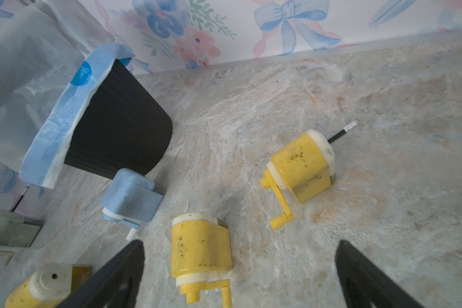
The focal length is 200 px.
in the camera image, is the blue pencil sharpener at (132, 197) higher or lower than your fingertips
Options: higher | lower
higher
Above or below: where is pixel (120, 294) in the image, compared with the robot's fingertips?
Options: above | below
below
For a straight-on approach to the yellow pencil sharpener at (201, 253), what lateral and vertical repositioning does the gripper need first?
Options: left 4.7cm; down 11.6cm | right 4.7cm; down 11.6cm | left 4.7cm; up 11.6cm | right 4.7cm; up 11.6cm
left 4.7cm; down 11.6cm
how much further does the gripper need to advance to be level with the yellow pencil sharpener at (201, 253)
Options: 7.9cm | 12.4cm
7.9cm
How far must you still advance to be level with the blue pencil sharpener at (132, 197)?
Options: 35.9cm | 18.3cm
18.3cm
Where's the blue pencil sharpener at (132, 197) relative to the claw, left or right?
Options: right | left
left
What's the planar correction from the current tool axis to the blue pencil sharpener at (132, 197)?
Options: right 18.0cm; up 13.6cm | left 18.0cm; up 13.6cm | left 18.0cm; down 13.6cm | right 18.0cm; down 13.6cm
left 18.0cm; down 13.6cm
